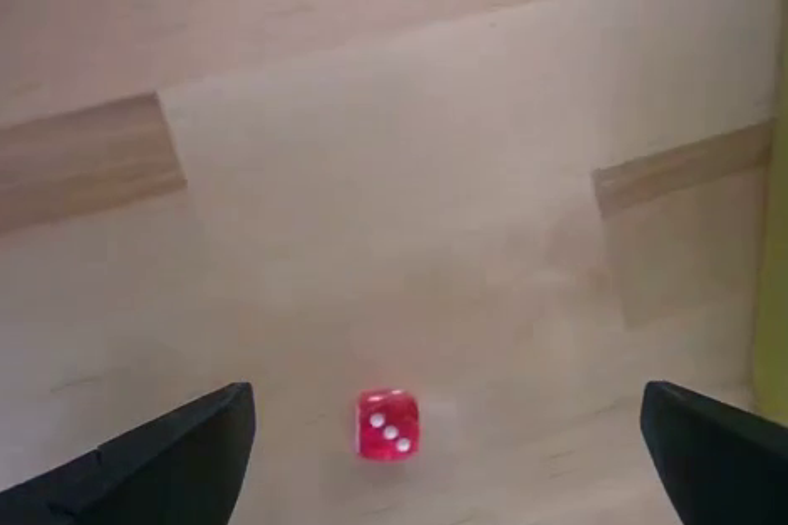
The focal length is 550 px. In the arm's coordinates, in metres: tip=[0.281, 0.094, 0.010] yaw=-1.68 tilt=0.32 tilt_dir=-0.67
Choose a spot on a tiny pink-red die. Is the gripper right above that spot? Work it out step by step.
Tiny pink-red die: pixel (386, 425)
Where the gripper would land: (428, 376)
Offset right in the image ≈ -0.012 m
Offset up in the image ≈ -0.008 m
Image right, in the arm's axes = (cos(yaw), sin(yaw)) = (cos(-1.68), sin(-1.68)) = (-0.109, -0.994)
Image up, in the arm's axes = (-sin(yaw), cos(yaw)) = (0.994, -0.109)
Move = offset right × image right + offset up × image up = -0.012 × (-0.109, -0.994) + (-0.008) × (0.994, -0.109) = (-0.007, 0.013) m
Target = tip + move = (0.281, 0.094) + (-0.007, 0.013) = (0.274, 0.107) m
Length of the move = √((-0.007)² + 0.013²) = 0.015 m
Lined up (within 0.02 m)? 0.015 < 0.02, so yes
